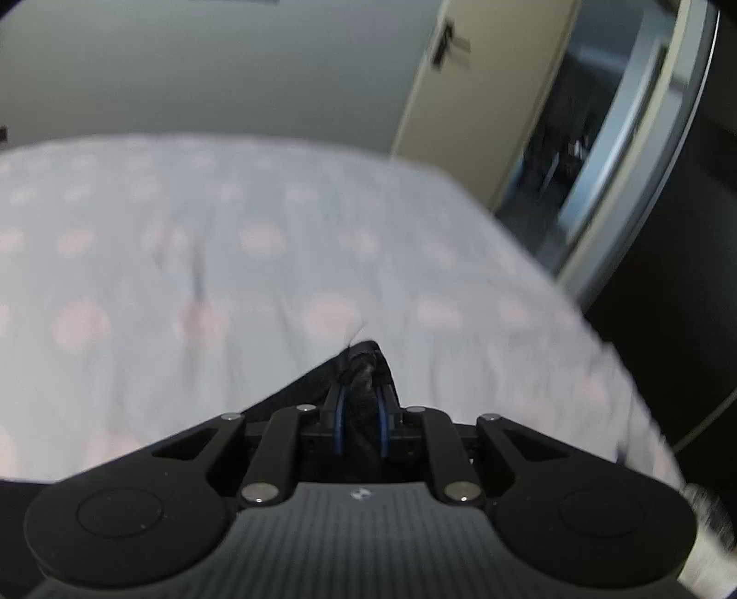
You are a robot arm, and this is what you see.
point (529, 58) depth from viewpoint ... 137cm
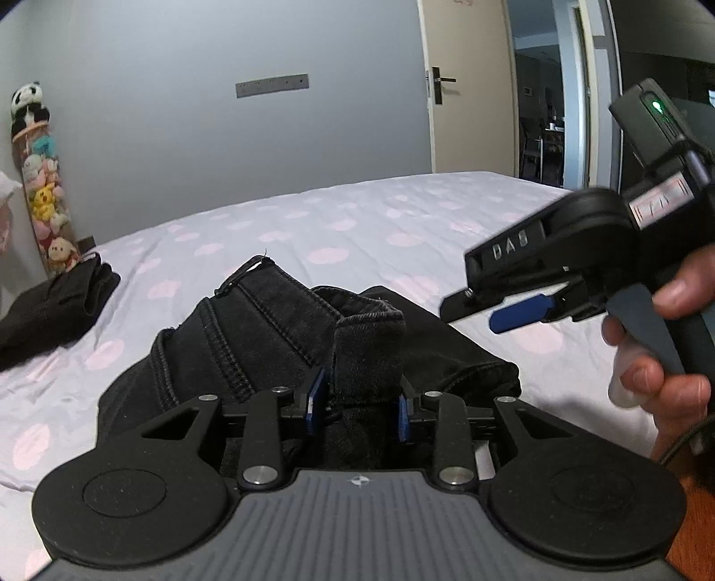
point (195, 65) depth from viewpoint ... 137cm
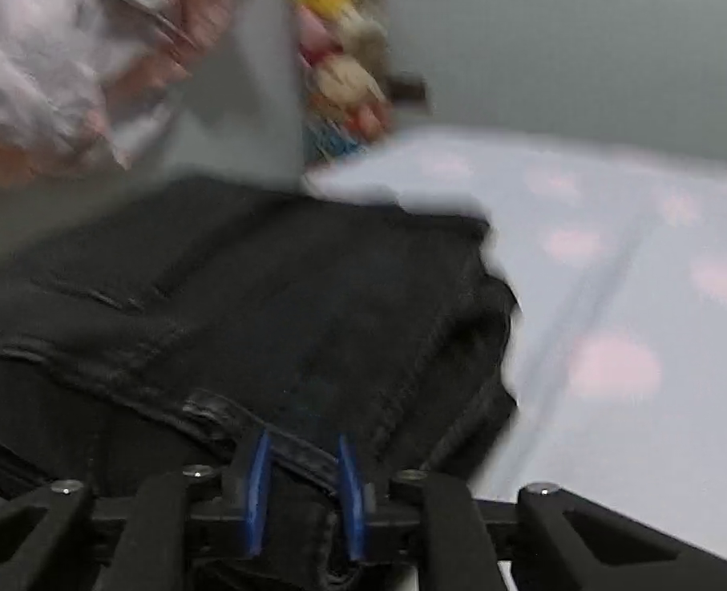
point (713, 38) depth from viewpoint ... 121cm
